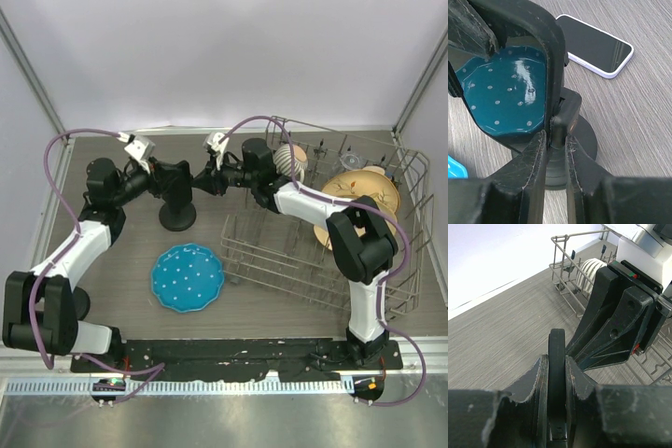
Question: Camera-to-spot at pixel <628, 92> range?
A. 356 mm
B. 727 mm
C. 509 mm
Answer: A.

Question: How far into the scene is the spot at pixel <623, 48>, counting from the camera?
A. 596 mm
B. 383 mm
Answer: B.

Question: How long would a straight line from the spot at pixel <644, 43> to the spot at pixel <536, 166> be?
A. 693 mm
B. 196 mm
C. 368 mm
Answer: C.

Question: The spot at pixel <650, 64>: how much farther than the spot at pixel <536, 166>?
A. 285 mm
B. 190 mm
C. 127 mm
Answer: A.

